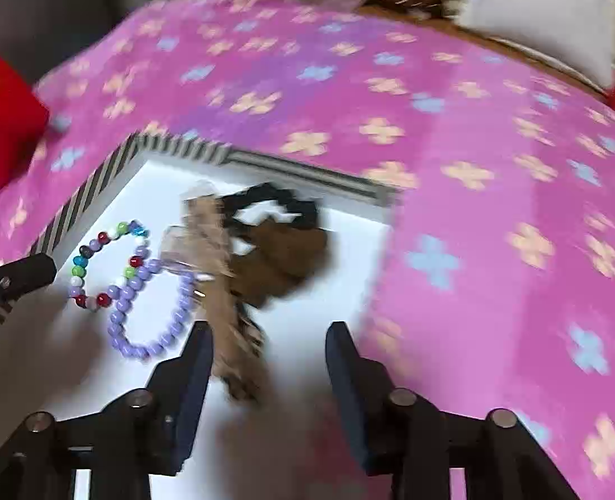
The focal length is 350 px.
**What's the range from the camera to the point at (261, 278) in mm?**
Its depth is about 192 mm.

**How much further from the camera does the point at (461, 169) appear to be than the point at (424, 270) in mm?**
Depth difference is 58 mm.

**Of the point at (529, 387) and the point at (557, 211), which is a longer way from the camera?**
I think the point at (557, 211).

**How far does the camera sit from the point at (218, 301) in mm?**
Somewhere near 185 mm.

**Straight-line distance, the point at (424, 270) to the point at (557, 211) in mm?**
Estimated: 165 mm.

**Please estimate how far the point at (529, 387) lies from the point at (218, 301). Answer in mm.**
The distance is about 203 mm.

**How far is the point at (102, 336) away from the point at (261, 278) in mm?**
I get 116 mm.

